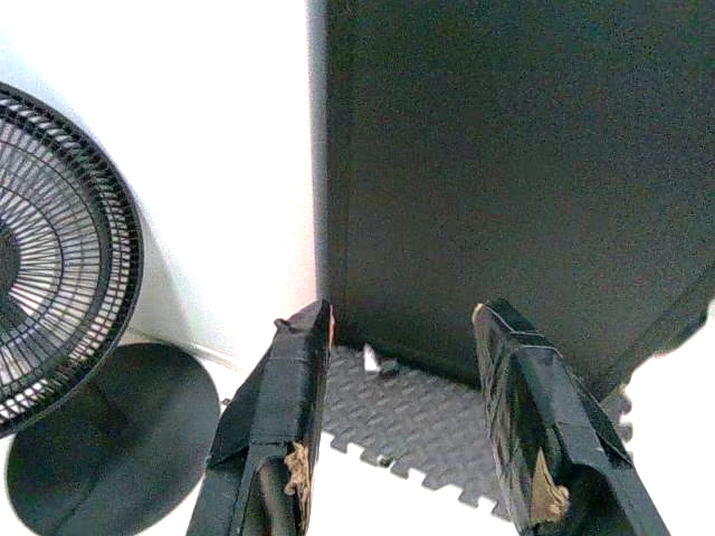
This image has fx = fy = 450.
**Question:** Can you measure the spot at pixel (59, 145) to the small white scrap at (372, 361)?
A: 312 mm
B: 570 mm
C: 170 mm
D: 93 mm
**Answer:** B

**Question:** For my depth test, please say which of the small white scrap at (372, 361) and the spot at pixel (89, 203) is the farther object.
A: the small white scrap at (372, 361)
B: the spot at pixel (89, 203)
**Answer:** A

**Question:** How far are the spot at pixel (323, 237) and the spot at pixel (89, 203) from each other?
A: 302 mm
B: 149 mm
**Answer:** A

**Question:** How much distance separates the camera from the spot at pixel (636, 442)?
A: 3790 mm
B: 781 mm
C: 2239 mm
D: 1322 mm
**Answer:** B

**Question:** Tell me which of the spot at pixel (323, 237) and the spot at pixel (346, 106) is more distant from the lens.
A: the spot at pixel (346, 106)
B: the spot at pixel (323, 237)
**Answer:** B

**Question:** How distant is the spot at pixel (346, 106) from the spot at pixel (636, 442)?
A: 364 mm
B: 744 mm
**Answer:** B

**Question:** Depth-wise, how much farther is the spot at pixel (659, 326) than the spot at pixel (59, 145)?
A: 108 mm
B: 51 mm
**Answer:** A

